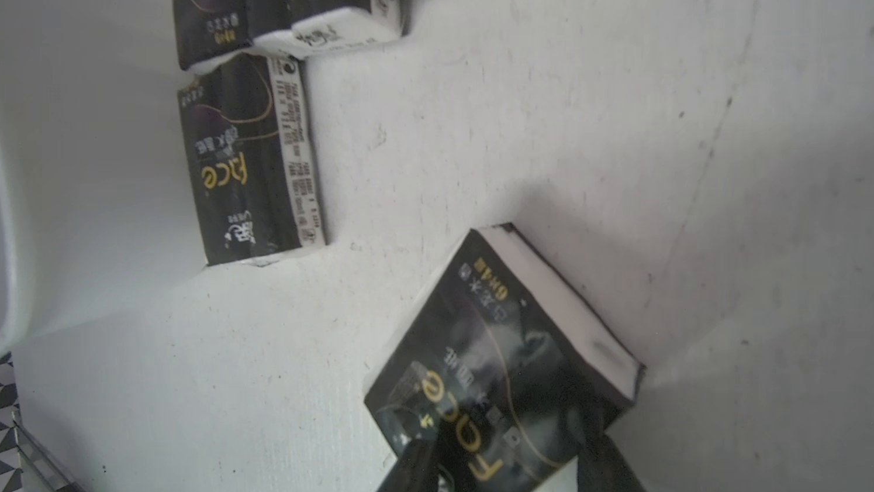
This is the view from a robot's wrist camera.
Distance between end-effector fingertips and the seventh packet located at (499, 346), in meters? 0.030 m
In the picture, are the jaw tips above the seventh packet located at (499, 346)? no
